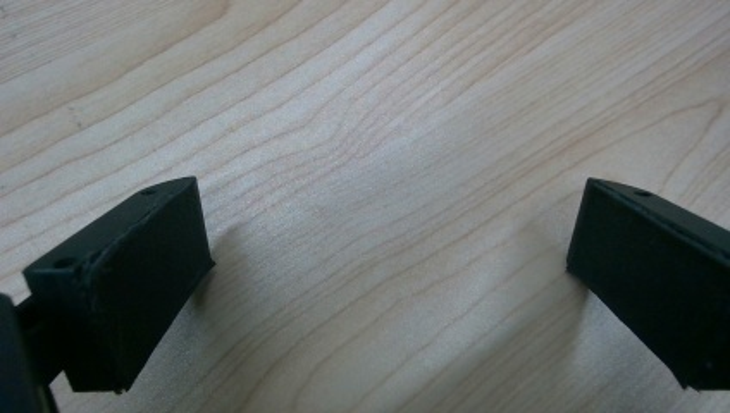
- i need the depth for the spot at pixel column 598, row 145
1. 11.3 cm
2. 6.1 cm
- 1.
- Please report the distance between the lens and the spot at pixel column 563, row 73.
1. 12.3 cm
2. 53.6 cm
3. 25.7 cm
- 1.
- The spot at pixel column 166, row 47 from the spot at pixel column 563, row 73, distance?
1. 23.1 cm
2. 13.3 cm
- 2.
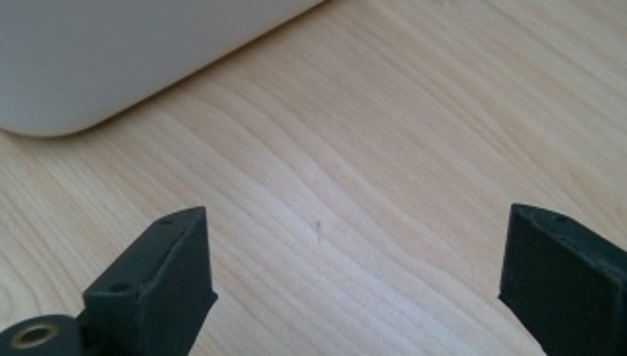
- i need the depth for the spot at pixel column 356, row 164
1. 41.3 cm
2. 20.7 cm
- 2.
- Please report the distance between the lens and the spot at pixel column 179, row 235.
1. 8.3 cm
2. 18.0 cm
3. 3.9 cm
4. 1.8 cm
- 1.
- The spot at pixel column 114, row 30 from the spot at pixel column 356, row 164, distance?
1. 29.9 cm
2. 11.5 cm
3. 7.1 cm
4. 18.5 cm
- 2.
